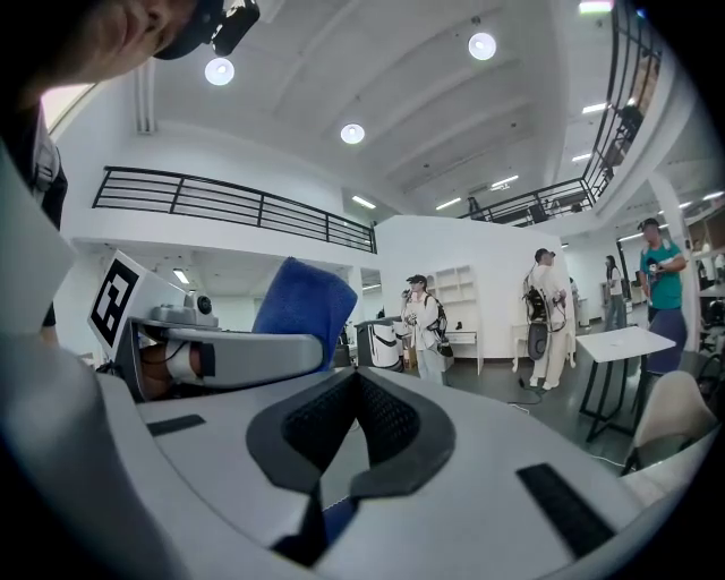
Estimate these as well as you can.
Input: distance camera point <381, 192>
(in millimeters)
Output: 5795 millimeters
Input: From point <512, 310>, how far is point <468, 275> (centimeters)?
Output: 105.9 centimeters
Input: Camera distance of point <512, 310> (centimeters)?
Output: 245.1 centimeters
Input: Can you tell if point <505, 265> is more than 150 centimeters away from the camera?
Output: Yes
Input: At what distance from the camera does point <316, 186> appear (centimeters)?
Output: 408.4 centimeters
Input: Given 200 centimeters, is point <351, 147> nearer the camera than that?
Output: No
